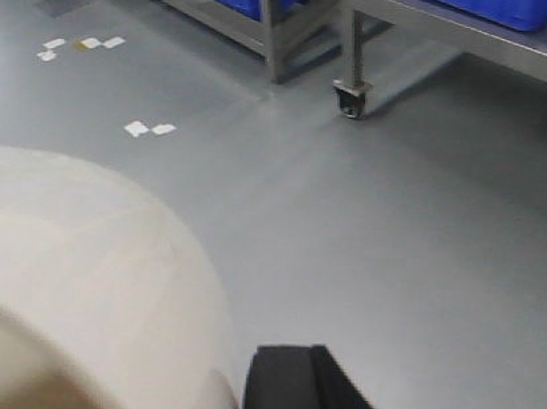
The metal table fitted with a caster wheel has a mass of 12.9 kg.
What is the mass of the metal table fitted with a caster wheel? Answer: The mass of the metal table is 12.9 kg.
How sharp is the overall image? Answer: Somewhat soft and blurry.
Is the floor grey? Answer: Yes, it is grey.
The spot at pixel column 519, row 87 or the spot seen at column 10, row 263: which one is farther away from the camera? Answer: The spot at pixel column 519, row 87 is further.
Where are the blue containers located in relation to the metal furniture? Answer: The blue containers are resting on the metal furniture.
